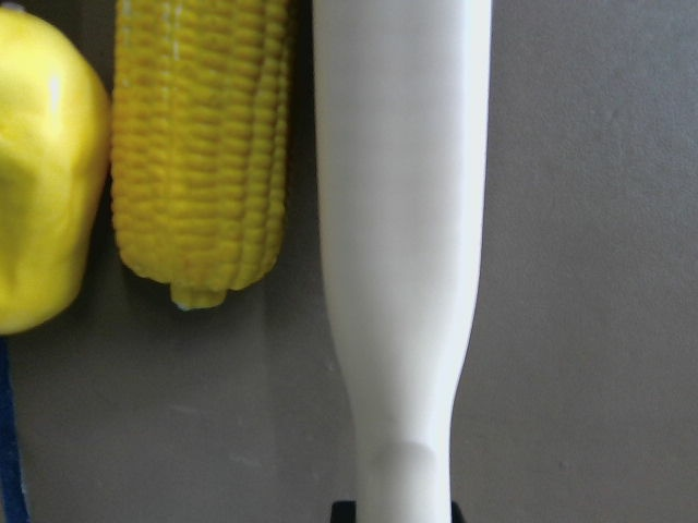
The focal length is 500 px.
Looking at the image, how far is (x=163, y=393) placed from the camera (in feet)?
0.656

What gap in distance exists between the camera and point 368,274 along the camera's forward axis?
4.16 inches

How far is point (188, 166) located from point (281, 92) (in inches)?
1.44

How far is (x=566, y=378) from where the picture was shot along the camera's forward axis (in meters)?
0.208

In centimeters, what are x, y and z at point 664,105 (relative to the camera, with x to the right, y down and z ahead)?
(11.4, -5.6, 18.1)

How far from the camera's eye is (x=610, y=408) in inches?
8.38

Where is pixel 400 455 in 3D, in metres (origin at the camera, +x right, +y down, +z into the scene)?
(0.011, 0.041, 0.106)

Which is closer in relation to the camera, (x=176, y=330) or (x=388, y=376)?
(x=388, y=376)

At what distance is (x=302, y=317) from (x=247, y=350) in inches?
1.01

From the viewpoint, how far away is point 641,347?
0.677ft

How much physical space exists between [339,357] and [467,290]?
3.3 cm

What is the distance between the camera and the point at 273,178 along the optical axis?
157 mm

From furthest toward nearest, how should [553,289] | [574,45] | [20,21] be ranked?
1. [553,289]
2. [574,45]
3. [20,21]

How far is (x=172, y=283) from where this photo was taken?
0.529 ft

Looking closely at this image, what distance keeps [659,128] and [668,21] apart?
0.119ft

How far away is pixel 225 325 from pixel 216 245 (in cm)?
5.3

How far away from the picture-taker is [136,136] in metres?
0.147

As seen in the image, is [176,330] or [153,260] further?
[176,330]

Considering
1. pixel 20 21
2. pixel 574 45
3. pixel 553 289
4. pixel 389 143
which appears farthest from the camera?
pixel 553 289

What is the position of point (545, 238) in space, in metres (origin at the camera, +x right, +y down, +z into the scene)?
(0.075, -0.008, 0.191)

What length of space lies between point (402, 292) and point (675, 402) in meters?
0.178

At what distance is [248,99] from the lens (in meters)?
0.147

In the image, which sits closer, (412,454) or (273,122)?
(412,454)
